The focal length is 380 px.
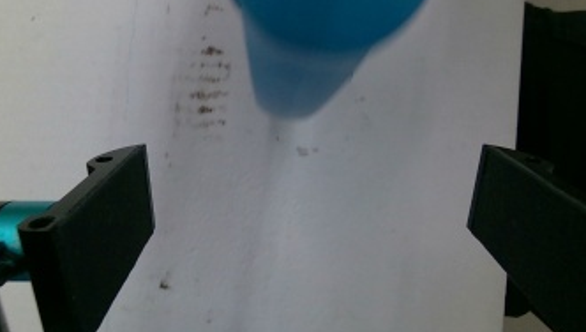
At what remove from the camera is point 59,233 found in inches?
2.54

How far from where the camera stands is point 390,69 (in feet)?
0.971

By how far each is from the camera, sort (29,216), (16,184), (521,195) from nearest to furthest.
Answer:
(29,216) → (521,195) → (16,184)

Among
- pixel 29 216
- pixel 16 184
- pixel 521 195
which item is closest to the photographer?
pixel 29 216

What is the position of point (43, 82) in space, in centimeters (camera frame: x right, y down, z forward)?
(-19.2, -6.4, 28.3)

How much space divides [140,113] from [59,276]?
0.241 m

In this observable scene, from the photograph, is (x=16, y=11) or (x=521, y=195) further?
(x=16, y=11)

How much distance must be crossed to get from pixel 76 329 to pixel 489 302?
30.5 centimetres

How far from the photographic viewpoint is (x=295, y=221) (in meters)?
0.291

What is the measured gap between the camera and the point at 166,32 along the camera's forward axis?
0.946 ft

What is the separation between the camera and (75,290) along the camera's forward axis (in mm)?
69

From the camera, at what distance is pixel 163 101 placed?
0.287 meters

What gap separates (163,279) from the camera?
286 millimetres

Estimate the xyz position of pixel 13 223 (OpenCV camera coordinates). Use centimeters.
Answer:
(-5.4, 1.1, 7.2)

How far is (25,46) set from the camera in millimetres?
283

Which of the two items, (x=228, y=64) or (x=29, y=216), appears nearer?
(x=29, y=216)

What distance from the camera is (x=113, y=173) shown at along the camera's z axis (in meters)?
0.084

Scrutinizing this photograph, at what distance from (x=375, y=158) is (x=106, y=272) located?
239mm

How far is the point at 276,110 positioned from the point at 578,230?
0.735 ft

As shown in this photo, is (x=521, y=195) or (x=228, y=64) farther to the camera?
(x=228, y=64)

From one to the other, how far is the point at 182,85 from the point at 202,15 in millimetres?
57

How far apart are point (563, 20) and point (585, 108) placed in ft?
0.329

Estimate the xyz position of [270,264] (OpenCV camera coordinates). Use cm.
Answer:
(-1.7, 7.4, 29.0)
